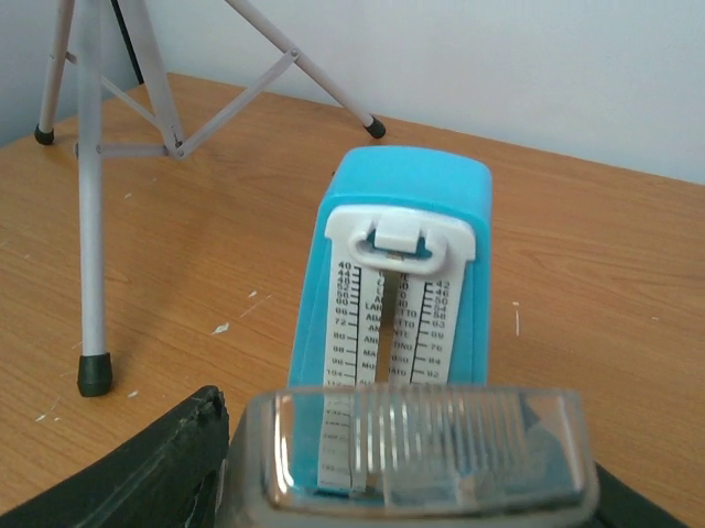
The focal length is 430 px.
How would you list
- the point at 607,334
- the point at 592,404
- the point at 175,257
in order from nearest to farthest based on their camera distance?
the point at 592,404
the point at 607,334
the point at 175,257

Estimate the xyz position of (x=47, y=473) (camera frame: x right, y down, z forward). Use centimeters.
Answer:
(-17.4, 12.1, 24.3)

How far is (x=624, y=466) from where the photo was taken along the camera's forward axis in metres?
0.24

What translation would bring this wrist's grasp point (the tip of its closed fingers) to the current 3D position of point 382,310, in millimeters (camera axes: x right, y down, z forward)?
(6, -21, 6)

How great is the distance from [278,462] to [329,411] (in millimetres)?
10

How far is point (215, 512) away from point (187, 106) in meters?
0.63

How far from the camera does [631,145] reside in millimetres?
463

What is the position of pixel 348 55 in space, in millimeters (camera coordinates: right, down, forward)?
(-4, -266, 553)

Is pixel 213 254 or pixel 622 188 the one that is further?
pixel 622 188

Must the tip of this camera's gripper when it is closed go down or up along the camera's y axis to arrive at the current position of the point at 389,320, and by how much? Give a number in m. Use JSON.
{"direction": "up", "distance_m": 0.019}

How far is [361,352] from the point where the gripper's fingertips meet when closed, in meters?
0.01

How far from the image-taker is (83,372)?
0.27 metres

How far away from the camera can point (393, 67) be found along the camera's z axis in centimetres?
53.6

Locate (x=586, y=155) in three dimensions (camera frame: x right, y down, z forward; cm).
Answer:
(27.0, -12.2, 49.2)

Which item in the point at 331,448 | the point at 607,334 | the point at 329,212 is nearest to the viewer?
the point at 331,448

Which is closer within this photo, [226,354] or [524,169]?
[226,354]

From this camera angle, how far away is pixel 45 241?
15.46 inches

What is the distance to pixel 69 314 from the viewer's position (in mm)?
329

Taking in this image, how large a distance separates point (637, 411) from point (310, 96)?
53.9 cm

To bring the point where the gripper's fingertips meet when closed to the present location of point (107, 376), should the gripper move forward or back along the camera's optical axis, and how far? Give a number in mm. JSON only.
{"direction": "forward", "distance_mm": 177}

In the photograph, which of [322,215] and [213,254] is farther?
[213,254]

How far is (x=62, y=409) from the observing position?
27.2 cm

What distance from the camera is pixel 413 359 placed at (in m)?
0.11

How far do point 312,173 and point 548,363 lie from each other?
30.2 cm

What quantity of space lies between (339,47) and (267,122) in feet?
0.44

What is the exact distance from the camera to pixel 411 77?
533 millimetres

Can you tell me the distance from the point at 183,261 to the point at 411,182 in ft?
1.04
